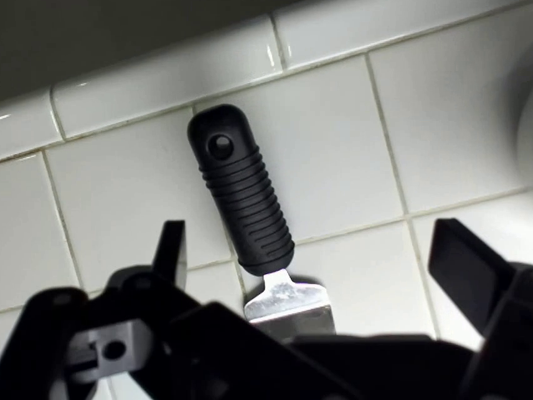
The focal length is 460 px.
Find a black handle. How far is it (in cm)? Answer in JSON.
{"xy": [218, 129], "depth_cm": 24.1}
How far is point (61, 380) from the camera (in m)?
0.085
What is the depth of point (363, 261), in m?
0.286
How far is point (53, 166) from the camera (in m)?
0.317
